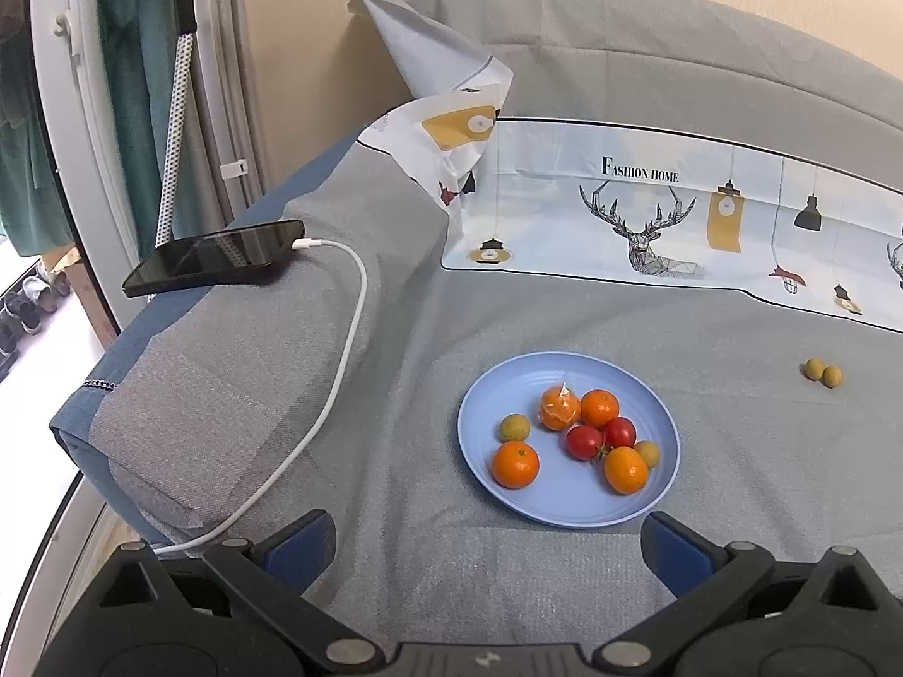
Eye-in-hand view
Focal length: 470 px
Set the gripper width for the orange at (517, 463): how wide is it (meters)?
0.037 meters
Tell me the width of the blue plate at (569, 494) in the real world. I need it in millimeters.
Just about 199 millimeters.
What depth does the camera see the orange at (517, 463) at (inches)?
Somewhere near 14.5 inches.
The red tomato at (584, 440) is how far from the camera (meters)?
Looks like 0.395 meters.
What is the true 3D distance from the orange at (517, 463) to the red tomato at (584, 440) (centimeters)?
approx 6.7 centimeters
